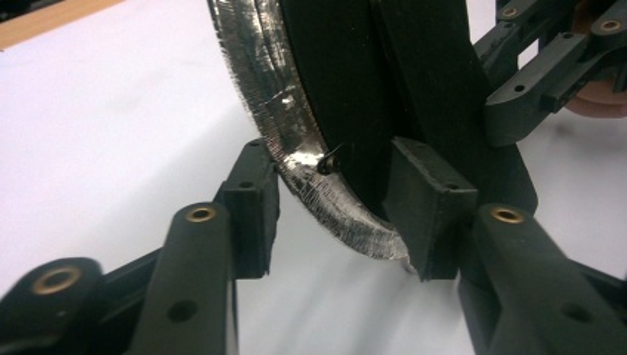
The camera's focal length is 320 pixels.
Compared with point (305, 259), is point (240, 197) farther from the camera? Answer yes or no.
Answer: No.
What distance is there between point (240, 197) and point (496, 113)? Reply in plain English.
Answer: Close to 3.9 in.
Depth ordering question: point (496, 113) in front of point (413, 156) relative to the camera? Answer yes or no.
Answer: No.
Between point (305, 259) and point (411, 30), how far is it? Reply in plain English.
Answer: 4.3 in or so.
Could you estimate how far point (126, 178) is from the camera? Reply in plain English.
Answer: 7.3 in or so.
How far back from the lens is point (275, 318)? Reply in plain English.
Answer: 5.5 in.
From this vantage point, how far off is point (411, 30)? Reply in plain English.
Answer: Roughly 4.0 in from the viewpoint.
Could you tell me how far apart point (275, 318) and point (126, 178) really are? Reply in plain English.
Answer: Somewhere around 4.7 in.
